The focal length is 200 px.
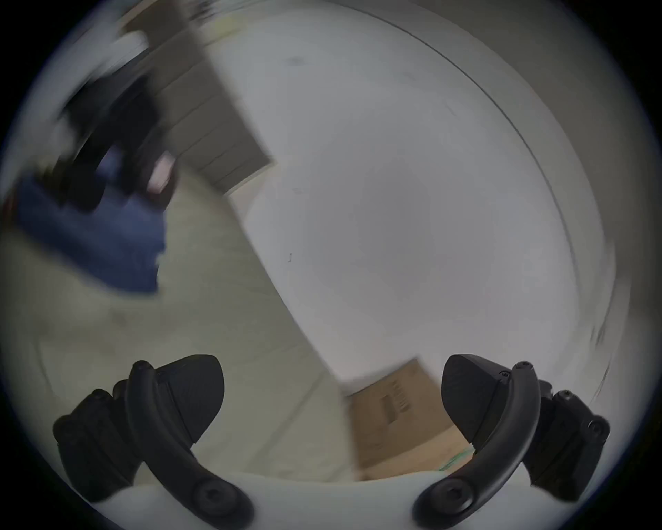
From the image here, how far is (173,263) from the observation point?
413mm

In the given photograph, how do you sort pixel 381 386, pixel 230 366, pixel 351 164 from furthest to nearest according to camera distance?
pixel 351 164 > pixel 381 386 > pixel 230 366

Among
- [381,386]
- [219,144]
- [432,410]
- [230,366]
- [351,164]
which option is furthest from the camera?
[351,164]

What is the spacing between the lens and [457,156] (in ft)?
3.408

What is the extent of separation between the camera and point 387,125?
1.073 meters

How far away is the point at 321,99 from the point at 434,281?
1476 millimetres

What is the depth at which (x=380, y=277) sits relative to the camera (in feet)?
3.485

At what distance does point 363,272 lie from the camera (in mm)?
1067

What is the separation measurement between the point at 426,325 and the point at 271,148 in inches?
58.30

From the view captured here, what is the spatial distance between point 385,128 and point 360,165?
0.360 meters

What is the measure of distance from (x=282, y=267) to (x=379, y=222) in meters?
0.604

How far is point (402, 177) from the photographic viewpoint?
1.064 meters

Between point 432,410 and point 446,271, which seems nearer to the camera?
point 432,410

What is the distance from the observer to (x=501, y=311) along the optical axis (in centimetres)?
99.2

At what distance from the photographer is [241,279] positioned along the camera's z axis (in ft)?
2.461

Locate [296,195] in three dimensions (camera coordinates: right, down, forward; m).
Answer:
(-0.203, -0.411, 1.094)

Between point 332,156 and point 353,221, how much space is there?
44.1cm

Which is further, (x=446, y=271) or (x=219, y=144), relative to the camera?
(x=446, y=271)

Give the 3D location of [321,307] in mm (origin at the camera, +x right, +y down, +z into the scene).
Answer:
(-55, 236, 1072)

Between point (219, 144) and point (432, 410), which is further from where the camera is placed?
point (219, 144)

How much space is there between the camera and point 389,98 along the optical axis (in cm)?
107.5

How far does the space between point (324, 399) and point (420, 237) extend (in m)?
0.969

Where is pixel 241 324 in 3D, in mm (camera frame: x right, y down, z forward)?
(-287, 189, 572)
